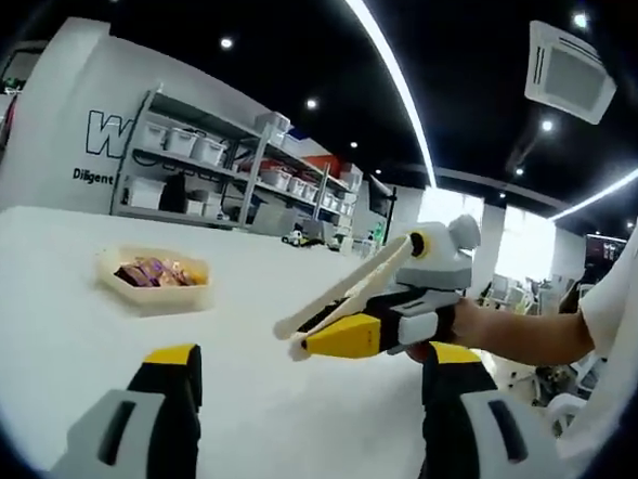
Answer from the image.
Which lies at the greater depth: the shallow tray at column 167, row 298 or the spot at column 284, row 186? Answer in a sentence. Between the shallow tray at column 167, row 298 and the spot at column 284, row 186, the object deeper in the scene is the spot at column 284, row 186.
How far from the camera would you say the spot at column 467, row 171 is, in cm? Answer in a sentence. In camera coordinates, the spot at column 467, row 171 has a depth of 424.0 centimetres.
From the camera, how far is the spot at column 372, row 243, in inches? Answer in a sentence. The spot at column 372, row 243 sits 52.3 inches from the camera.
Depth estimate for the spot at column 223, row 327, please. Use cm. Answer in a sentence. Along the camera's viewing axis, the spot at column 223, row 327 is 25.6 centimetres out.
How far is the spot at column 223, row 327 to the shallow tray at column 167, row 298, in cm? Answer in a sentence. Going straight from the spot at column 223, row 327 to the shallow tray at column 167, row 298 covers 8.4 centimetres.
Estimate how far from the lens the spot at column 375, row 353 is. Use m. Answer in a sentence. The range from the camera to the spot at column 375, row 353 is 0.137 metres.
